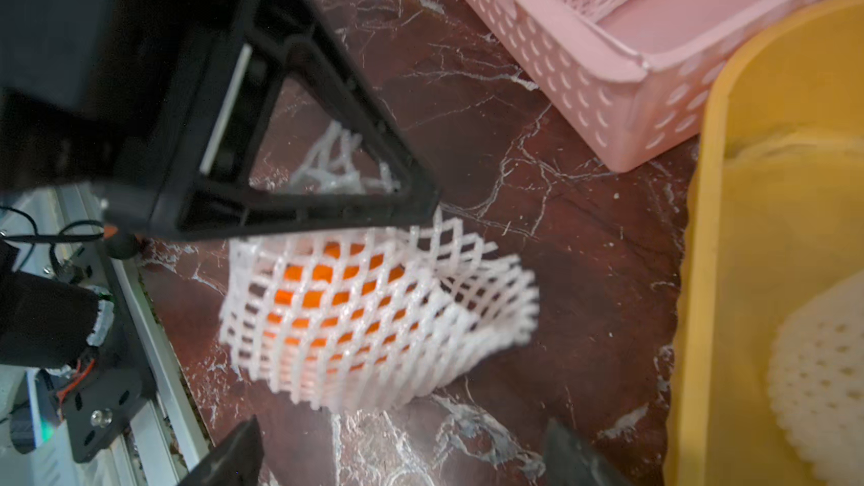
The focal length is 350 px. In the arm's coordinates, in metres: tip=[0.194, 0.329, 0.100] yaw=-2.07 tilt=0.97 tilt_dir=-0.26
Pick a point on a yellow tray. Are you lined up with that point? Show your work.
Yellow tray: at (794, 187)
Where the gripper would land if lowered straight down: (461, 433)
Error right in the picture ≈ 0.159 m
Error up in the picture ≈ 0.092 m
Picture right, in the arm's axes = (cos(yaw), sin(yaw)) = (cos(-2.07), sin(-2.07)) = (-0.479, -0.878)
Picture up, in the arm's axes = (-sin(yaw), cos(yaw)) = (0.878, -0.479)
Move = error right × picture right + error up × picture up = 0.159 × (-0.479, -0.878) + 0.092 × (0.878, -0.479) = (0.005, -0.184) m
New position = tip + move = (0.194, 0.329) + (0.005, -0.184) = (0.199, 0.145) m
Length of the move = √(0.005² + (-0.184)²) = 0.184 m
Lined up (within 0.02 m)? 0.184 ≥ 0.02, so no
